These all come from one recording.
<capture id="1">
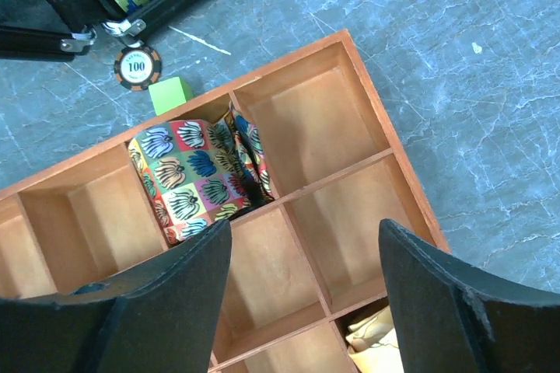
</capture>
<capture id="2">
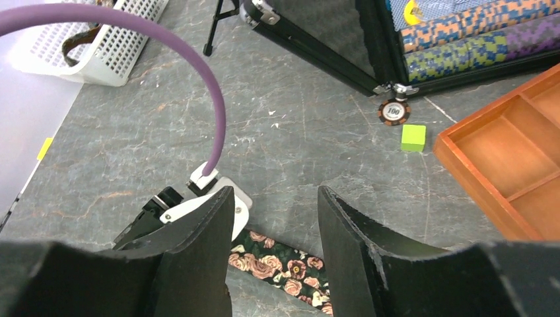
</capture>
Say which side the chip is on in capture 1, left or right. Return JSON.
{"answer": "left"}

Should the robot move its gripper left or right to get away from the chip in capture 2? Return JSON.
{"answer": "left"}

